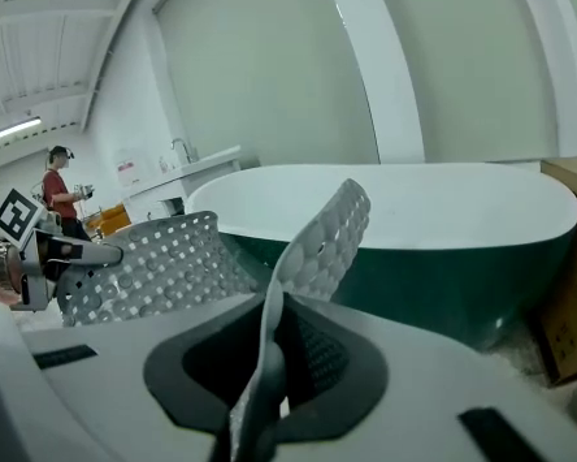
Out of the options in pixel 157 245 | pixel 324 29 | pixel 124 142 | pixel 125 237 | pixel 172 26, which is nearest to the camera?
pixel 125 237

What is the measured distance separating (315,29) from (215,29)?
2.641 feet

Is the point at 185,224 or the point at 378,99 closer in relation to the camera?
the point at 185,224

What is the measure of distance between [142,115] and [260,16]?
62.43 inches

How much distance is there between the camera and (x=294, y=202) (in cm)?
99.8

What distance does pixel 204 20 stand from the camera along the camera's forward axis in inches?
35.13

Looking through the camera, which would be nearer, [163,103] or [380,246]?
[380,246]

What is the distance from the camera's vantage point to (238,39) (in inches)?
35.75

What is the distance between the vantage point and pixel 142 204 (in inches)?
49.29

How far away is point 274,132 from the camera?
116.7 centimetres

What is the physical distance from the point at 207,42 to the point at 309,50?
0.873 m

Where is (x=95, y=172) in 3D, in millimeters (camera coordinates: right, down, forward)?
(-4639, -1221, 3349)

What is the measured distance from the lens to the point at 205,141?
148.1cm

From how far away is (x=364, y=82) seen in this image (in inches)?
27.61

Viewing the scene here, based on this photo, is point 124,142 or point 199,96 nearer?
point 199,96

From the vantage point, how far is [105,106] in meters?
1.866

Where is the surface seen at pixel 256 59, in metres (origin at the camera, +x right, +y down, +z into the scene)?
(-0.193, -1.077, 0.944)

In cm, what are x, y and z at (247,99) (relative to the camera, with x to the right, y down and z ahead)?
(-27.4, -88.3, 112.3)

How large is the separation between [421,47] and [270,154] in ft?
3.521

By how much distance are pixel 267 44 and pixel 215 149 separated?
901mm

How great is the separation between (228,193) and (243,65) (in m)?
0.918

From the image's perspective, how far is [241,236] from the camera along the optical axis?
45.7cm

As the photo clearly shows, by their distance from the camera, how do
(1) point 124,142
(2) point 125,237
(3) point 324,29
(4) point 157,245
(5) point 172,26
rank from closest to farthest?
(2) point 125,237 < (4) point 157,245 < (3) point 324,29 < (5) point 172,26 < (1) point 124,142
